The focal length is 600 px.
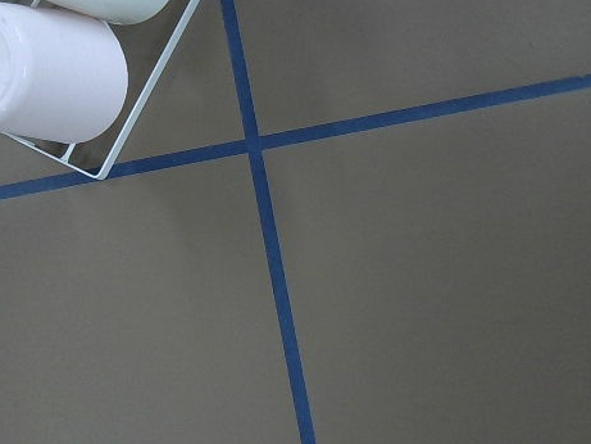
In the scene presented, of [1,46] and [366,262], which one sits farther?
[366,262]

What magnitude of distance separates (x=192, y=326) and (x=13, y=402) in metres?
0.140

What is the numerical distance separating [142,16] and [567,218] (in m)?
0.313

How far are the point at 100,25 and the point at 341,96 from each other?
0.177 meters

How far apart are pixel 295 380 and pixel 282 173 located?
0.475ft

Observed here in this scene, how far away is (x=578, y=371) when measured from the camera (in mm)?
422

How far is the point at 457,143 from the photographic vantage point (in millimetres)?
428

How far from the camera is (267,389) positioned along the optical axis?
419 mm

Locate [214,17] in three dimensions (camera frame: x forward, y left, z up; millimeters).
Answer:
(430, 59, 150)

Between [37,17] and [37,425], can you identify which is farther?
[37,425]

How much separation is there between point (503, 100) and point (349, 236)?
5.72 inches

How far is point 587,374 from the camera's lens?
0.422 meters

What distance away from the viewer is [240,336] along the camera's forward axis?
42.0 centimetres

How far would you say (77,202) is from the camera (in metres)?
0.423

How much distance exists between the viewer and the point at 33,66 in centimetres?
26.7

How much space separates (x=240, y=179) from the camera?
425 millimetres

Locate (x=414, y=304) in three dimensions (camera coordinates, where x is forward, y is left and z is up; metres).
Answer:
(0.423, -0.082, -0.057)

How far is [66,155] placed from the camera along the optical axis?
416 millimetres

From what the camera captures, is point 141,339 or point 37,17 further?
point 141,339

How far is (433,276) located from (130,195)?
22.3 centimetres

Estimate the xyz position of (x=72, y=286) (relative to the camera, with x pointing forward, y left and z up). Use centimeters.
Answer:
(42.1, 16.0, -4.7)
